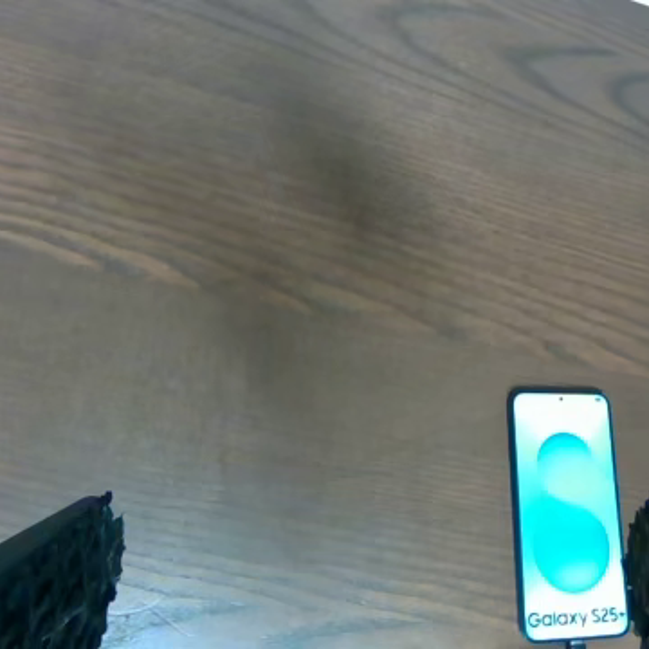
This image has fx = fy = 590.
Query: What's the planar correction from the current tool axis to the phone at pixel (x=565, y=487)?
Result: Move the gripper 0.124 meters right and 0.197 meters down.
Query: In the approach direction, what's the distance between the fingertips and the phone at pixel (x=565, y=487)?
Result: I'd say 0.232 meters.
